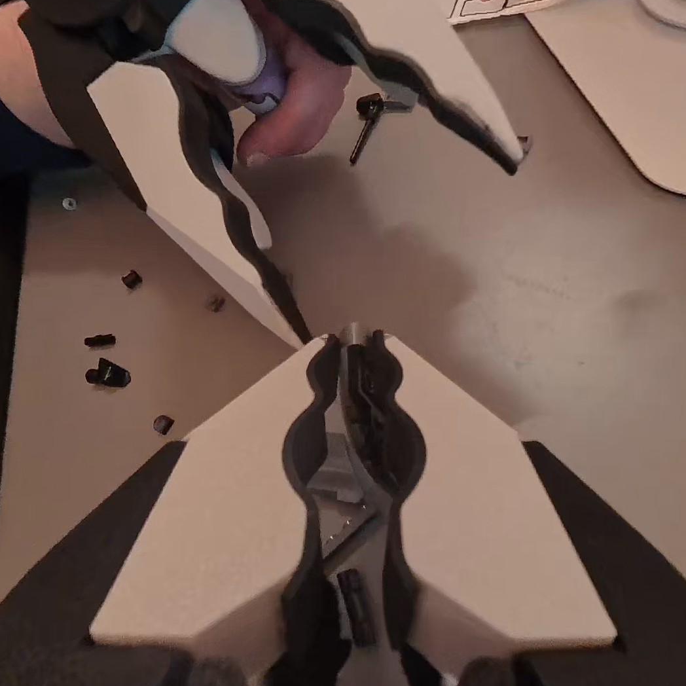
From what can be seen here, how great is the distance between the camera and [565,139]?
24.6 centimetres

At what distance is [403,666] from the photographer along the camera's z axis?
0.529 feet

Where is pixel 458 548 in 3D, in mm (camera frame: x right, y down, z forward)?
(16, 29, 72)

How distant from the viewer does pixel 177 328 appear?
27.0cm

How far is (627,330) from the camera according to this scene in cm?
19.2

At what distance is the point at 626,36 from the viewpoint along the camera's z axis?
10.20 inches

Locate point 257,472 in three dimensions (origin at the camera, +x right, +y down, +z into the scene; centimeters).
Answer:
(-1.4, 2.2, 8.6)

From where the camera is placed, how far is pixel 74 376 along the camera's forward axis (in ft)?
0.91

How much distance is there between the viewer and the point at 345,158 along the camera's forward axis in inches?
11.39

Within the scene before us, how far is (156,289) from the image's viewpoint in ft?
0.95

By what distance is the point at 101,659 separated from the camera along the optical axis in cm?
5.8
